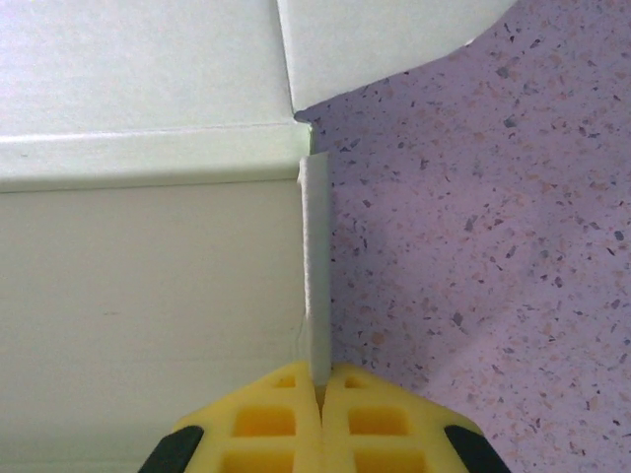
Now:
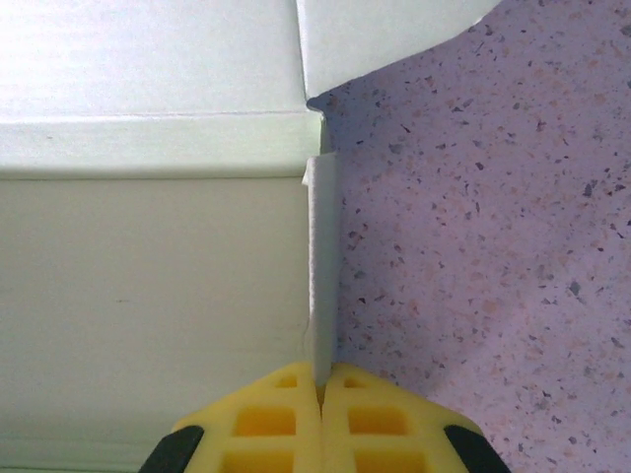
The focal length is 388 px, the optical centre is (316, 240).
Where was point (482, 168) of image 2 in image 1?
[369, 205]
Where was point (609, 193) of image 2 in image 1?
[489, 227]
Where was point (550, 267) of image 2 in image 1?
[434, 299]
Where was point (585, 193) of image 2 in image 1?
[466, 228]
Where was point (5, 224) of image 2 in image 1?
out of view
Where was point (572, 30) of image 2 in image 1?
[451, 71]
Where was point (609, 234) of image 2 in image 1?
[489, 266]
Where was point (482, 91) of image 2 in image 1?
[368, 131]
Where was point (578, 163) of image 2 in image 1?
[459, 198]
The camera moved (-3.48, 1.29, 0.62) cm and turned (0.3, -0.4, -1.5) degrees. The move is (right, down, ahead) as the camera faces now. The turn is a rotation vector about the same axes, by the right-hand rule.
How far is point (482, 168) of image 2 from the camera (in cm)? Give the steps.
Match in image 1: (369, 205)
Lens distortion: small
With the camera's turn undone = (369, 205) rotated by (-0.3, 0.4, 1.5) degrees = (373, 208)
Disparity in x = 373 - 482 = -109 px
Pixels from centre = 373 - 316 = 57 px
Depth = (focal length · move right - pixels from centre · move ahead) / disparity = (388 · (-3.48) - 57 · 0.62) / (-109) = (-1350.24 - 35.34) / (-109) = -1385.58 / (-109) = 12.7 cm
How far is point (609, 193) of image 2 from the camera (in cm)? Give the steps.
Match in image 1: (489, 227)
Lens distortion: small
With the camera's turn undone = (489, 227) rotated by (-0.3, 0.4, 1.5) degrees = (492, 234)
Disparity in x = 492 - 609 = -117 px
Pixels from centre = 492 - 316 = 176 px
Depth = (focal length · move right - pixels from centre · move ahead) / disparity = (388 · (-3.48) - 176 · 0.62) / (-117) = (-1350.24 - 109.12) / (-117) = -1459.36 / (-117) = 12.5 cm
